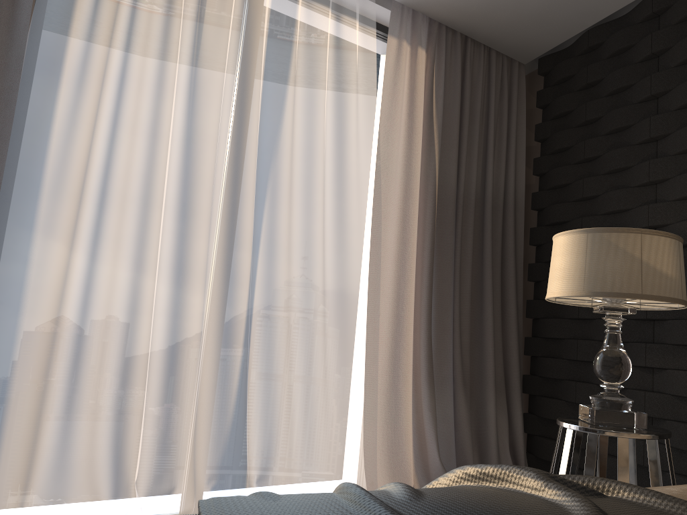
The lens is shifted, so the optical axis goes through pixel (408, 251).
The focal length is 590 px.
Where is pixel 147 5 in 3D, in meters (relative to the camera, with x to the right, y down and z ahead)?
(-0.99, -0.94, 2.25)

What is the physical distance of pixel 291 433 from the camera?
251 centimetres

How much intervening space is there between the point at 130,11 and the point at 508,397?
8.10 ft

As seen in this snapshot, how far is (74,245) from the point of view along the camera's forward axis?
2088 millimetres

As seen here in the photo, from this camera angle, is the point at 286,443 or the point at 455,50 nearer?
the point at 286,443

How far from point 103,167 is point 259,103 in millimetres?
668

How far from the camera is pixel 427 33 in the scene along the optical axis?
3.14 m

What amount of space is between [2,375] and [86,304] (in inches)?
12.9

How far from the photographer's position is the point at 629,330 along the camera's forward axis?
2.58 meters

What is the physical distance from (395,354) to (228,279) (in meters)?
0.86

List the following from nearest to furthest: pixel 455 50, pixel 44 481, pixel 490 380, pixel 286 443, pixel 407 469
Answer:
pixel 44 481, pixel 286 443, pixel 407 469, pixel 490 380, pixel 455 50

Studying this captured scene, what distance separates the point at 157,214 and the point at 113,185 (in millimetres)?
180

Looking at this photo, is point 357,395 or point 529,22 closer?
point 357,395

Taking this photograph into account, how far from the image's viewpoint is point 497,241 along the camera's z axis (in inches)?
127

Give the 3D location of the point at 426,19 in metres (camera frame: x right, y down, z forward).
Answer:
(0.10, -1.23, 3.11)

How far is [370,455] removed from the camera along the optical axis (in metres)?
2.69

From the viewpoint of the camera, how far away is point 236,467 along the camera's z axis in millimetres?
2299

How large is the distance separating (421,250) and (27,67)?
1.74 m

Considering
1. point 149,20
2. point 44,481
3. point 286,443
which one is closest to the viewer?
point 44,481

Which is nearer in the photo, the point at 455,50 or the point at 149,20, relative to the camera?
the point at 149,20

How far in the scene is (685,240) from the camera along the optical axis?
2369 millimetres

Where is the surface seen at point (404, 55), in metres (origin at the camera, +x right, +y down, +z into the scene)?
(-0.02, -0.98, 2.95)

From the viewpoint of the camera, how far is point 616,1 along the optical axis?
2808 mm
